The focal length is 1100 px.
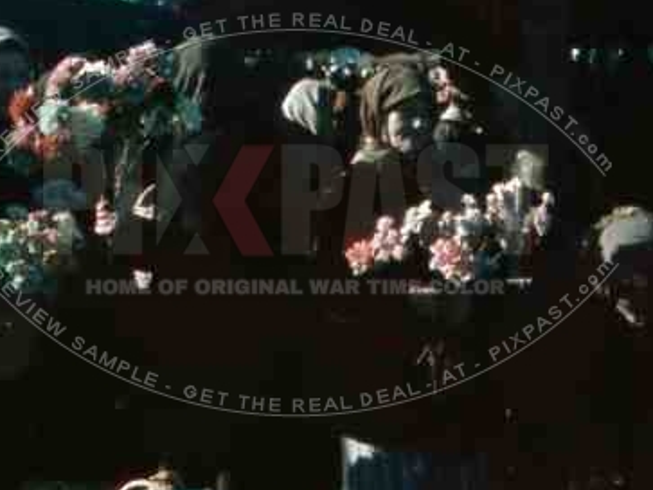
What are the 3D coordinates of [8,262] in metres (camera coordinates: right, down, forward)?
(-0.91, 0.05, 3.11)

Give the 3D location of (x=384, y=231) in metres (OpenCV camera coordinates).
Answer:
(0.16, -0.04, 3.09)

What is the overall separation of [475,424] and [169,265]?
1.09 meters

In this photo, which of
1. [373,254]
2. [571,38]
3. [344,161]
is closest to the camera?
[373,254]

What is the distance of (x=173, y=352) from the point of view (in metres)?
3.56

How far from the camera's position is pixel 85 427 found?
4556 mm

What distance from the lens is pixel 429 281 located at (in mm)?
3083

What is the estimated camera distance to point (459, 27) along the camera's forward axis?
18.8ft

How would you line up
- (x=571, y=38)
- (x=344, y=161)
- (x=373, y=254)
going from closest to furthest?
(x=373, y=254), (x=344, y=161), (x=571, y=38)

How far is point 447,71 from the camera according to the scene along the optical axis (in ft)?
16.8

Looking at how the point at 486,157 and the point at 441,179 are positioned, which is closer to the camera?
the point at 441,179

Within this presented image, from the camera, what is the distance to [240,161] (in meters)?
3.52

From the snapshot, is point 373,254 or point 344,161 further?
point 344,161

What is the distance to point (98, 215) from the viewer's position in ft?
11.7

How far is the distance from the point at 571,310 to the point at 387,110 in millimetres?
912

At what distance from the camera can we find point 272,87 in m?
4.50

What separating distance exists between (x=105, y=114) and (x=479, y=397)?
4.96ft

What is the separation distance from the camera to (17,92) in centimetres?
410

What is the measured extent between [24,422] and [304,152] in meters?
1.28

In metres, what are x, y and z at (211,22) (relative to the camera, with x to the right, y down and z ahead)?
(-0.60, -1.16, 5.69)

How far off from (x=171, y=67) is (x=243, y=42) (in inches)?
53.1

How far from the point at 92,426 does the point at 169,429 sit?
3.22 ft
